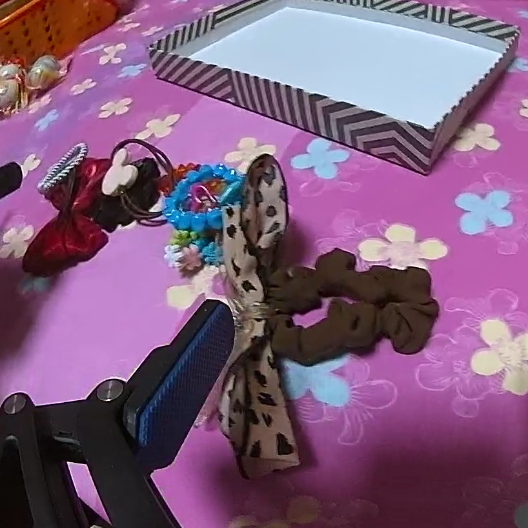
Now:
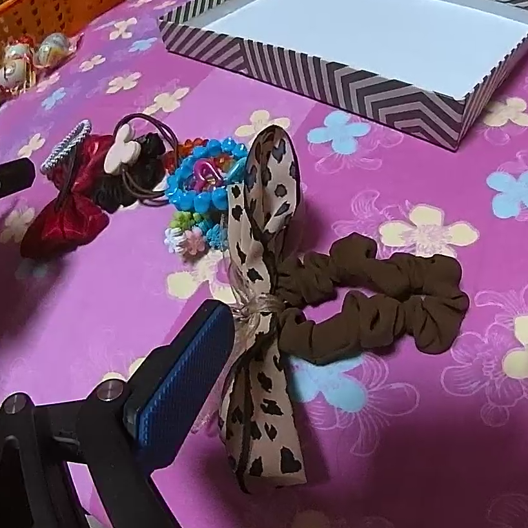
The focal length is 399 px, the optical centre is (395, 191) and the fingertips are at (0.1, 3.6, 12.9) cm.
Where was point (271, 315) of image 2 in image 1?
[264, 321]
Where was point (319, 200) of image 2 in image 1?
[304, 219]
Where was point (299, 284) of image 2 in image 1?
[288, 294]
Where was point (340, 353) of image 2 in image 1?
[326, 354]
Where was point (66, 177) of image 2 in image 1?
[66, 198]
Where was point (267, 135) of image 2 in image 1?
[259, 162]
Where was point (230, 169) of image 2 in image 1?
[223, 192]
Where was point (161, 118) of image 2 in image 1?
[155, 143]
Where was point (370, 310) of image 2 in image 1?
[352, 315]
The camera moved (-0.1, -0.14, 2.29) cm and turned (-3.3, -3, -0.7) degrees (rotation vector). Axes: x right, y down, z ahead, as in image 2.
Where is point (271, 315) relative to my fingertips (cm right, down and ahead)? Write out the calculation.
Match in image 1: (264, 321)
Lens distortion: too large to triangulate
Depth: about 14.3 cm
Right of the camera: about -4.8 cm
Down from the camera: about 4.8 cm
Offset = (right, down, depth) - fingertips = (-4.8, 4.8, 14.3) - (0.1, 3.6, 12.9) = (-4.9, 1.2, 1.4) cm
Would closing now pinch that exact spot? maybe
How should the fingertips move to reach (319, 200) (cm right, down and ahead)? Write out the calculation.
Match in image 1: (304, 219)
Lens distortion: small
With the camera's turn undone = (304, 219) rotated by (3.3, 3, 0.7) degrees = (326, 195)
Parallax in x = 326 - 319 = 7 px, too small to triangulate
Depth: about 21.0 cm
Right of the camera = (x - centre x) * depth / focal length = (319 - 395) * 21.0 / 399 = -4.0 cm
Down from the camera = (y - centre y) * depth / focal length = (200 - 191) * 21.0 / 399 = 0.5 cm
Offset = (right, down, depth) - fingertips = (-4.0, 0.5, 21.0) - (0.1, 3.6, 12.9) = (-4.1, -3.1, 8.1) cm
Would closing now pinch that exact spot? no
